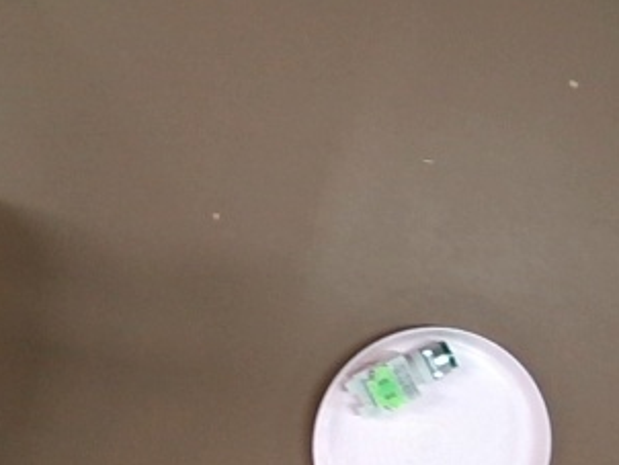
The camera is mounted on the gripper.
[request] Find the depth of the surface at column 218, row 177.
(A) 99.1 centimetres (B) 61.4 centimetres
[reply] B
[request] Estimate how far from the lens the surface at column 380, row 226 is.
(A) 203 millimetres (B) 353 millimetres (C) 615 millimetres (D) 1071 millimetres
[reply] C
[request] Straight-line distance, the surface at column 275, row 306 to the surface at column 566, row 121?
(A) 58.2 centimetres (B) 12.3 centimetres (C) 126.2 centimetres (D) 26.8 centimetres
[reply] D
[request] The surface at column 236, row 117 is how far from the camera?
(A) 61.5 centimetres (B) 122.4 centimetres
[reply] A
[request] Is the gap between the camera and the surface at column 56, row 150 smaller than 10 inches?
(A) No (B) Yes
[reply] A
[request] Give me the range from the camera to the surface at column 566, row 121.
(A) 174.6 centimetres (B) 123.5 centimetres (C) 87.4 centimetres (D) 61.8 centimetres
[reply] D
